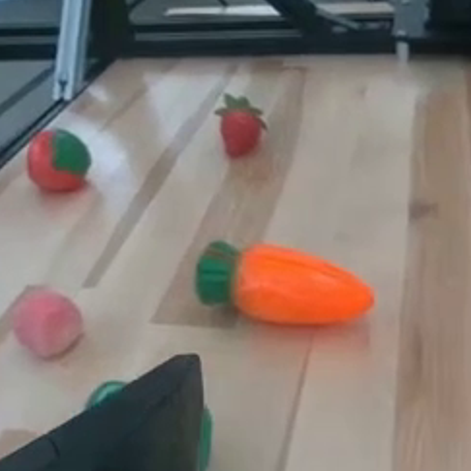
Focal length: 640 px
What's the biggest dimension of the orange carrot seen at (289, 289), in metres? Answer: close to 0.090 m
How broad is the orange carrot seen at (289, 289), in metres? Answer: Maybe 0.037 m.
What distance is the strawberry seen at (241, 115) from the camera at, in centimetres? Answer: 47.1 cm or so.
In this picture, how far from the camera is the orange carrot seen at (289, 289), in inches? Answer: I'd say 12.2 in.
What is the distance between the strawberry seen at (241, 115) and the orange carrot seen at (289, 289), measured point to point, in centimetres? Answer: approx 20.7 cm
